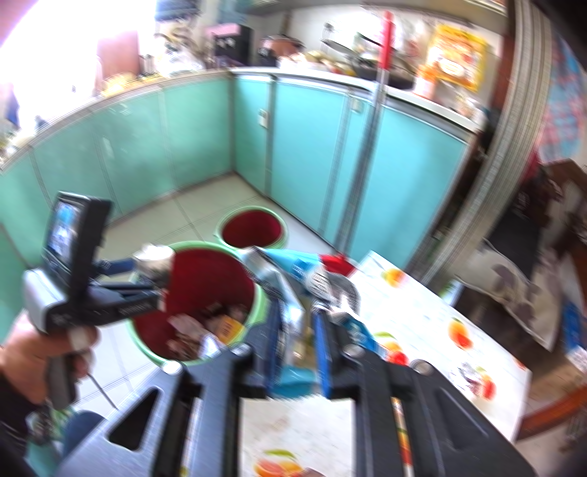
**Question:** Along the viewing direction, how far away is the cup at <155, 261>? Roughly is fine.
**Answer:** Approx. 9 inches

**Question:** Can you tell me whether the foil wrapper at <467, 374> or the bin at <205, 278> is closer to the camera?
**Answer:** The foil wrapper

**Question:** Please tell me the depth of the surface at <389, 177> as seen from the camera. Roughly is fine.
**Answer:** Approx. 26 inches

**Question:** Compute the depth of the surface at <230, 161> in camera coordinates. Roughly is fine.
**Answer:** Approx. 57 inches

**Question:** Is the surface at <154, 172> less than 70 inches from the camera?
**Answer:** Yes

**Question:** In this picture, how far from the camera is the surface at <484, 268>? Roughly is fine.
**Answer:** Approx. 19 inches

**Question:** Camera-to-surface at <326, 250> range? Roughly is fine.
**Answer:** Approx. 42 inches

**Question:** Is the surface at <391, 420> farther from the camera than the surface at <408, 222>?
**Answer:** No

